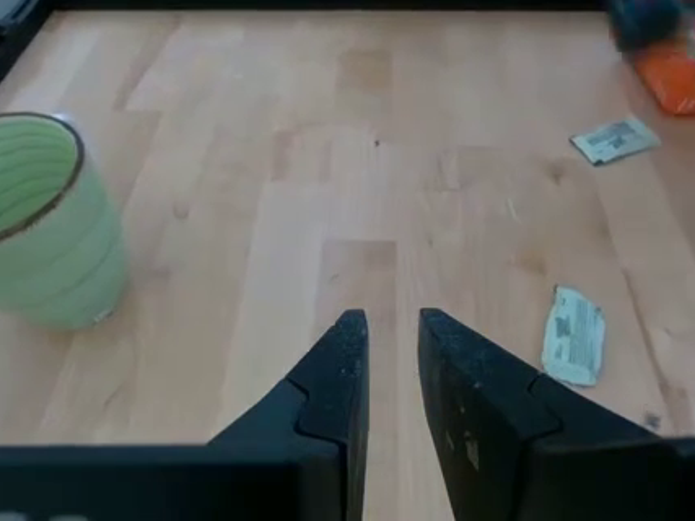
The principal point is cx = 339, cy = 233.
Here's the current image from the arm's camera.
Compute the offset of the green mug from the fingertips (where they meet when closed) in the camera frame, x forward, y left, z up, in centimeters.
(18.0, 19.7, 3.2)
